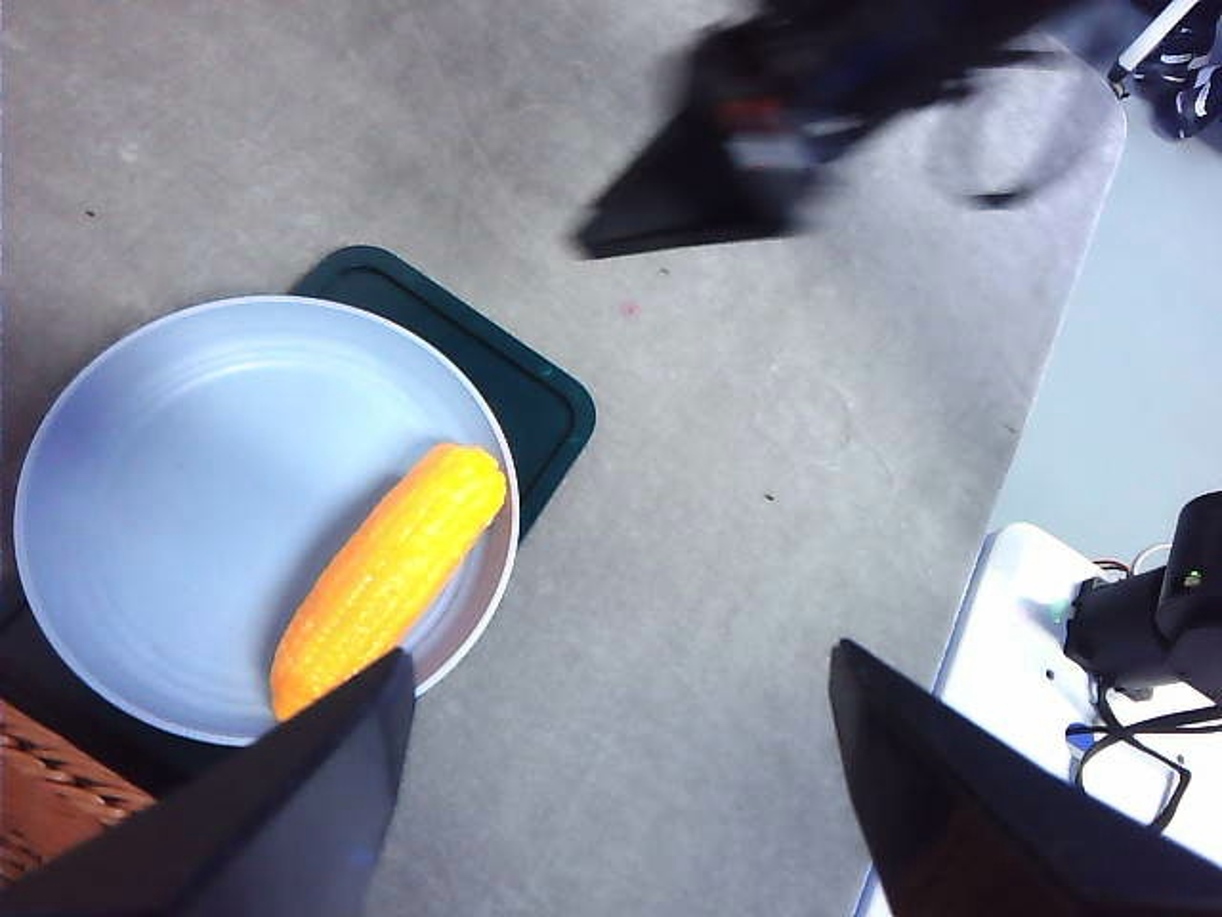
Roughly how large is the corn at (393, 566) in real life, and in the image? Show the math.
Actual span ≈ 13.8 cm
Endpoints: (275, 710), (488, 453)
Span in pixels = √((488 − 275)² + (710 − 453)²) = 334 px
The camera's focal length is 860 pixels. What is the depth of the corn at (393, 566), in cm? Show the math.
Depth = focal length × actual span / span in pixels = 860 × 13.8 / 334 = 35.5 cm
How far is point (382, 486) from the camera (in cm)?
42.2
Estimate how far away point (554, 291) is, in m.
0.497
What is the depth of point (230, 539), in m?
0.392
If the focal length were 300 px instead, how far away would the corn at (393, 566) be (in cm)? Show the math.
Depth = focal length × actual span / span in pixels = 300 × 13.8 / 334 = 12.4 cm
